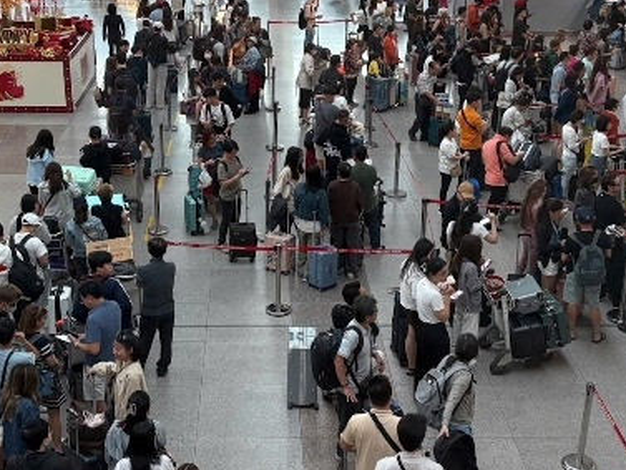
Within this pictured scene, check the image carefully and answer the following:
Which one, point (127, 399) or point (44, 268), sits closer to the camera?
point (127, 399)

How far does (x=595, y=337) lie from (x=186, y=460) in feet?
13.7

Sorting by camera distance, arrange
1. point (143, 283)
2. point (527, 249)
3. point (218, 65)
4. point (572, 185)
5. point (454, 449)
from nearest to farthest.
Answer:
1. point (454, 449)
2. point (143, 283)
3. point (527, 249)
4. point (572, 185)
5. point (218, 65)

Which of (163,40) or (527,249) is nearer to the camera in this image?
(527,249)

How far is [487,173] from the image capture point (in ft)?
39.4

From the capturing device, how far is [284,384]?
9.23 meters

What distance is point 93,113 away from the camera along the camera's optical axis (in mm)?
17487

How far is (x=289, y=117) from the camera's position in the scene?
1739 cm

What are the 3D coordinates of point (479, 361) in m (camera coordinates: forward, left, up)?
(9.71, -1.54, -1.18)

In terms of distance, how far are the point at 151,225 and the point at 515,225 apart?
441 cm

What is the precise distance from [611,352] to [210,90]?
21.1 feet

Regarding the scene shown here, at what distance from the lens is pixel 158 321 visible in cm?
894

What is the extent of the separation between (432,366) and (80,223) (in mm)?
3528

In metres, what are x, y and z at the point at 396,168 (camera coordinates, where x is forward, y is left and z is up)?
(13.60, -1.08, 0.86)

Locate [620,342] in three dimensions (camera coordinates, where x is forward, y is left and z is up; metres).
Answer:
(10.01, -2.98, -1.05)

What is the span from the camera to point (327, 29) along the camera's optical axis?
83.3 feet

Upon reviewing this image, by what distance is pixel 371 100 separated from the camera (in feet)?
57.0

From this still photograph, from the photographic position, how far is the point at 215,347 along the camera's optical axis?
989 centimetres

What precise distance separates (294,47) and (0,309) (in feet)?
51.6

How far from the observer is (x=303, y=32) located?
24.3m

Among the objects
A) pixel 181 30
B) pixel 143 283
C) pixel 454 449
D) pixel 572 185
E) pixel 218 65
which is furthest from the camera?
pixel 181 30

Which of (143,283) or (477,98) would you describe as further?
(477,98)

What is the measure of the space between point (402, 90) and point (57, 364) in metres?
11.6
